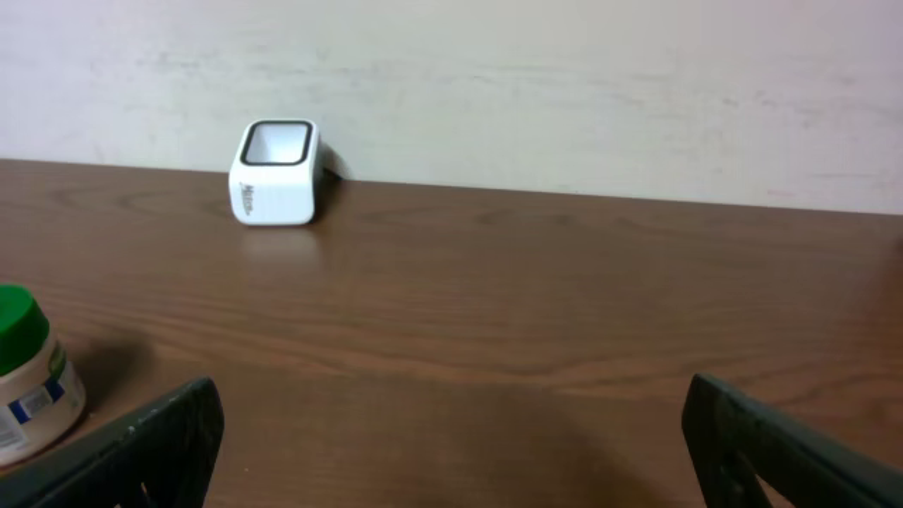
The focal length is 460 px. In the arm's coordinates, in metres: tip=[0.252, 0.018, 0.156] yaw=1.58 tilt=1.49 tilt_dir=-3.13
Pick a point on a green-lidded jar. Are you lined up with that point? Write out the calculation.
Green-lidded jar: at (43, 392)
Where the gripper would land, going straight down: below the picture
Error right in the picture ≈ -0.226 m
Error up in the picture ≈ 0.115 m
Picture right, in the arm's axes = (cos(yaw), sin(yaw)) = (cos(1.58), sin(1.58)) = (-0.009, 1.000)
Picture up, in the arm's axes = (-sin(yaw), cos(yaw)) = (-1.000, -0.009)
Move = error right · picture right + error up · picture up = -0.226 · (-0.009, 1.000) + 0.115 · (-1.000, -0.009) = (-0.113, -0.227) m
New position = tip + move = (0.252, 0.018) + (-0.113, -0.227) = (0.139, -0.209) m
Length of the move = √((-0.113)² + (-0.227)²) = 0.254 m
Lined up (within 0.02 m)? 0.254 ≥ 0.02, so no
